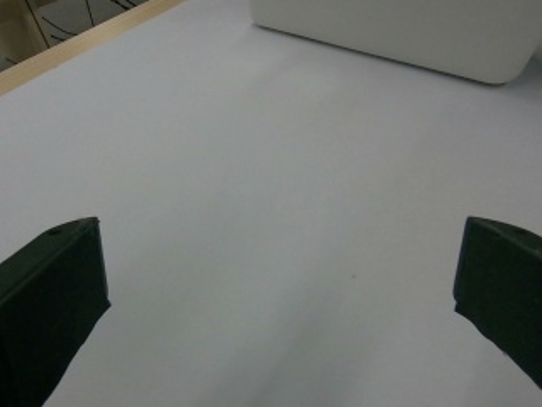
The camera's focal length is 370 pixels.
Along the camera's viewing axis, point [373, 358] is 0.17 meters out.
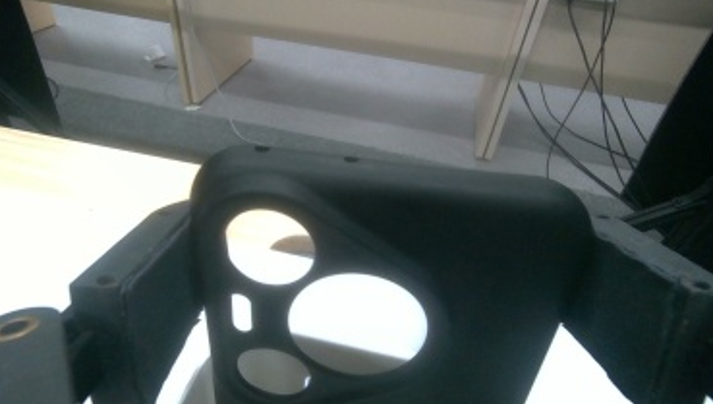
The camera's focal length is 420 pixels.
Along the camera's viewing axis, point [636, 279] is 0.07 meters out.
